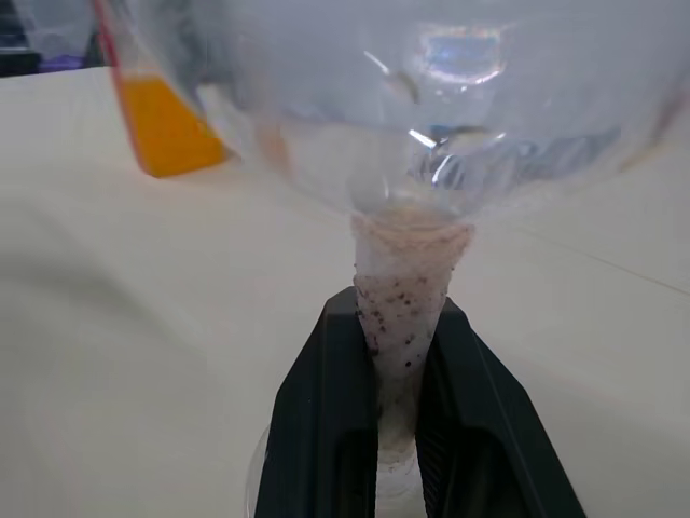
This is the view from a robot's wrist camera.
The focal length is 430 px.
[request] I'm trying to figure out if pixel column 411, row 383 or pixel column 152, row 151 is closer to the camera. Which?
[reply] pixel column 411, row 383
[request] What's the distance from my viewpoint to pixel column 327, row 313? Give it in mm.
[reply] approx. 75 mm
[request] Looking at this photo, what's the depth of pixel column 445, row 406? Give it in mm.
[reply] approx. 61 mm
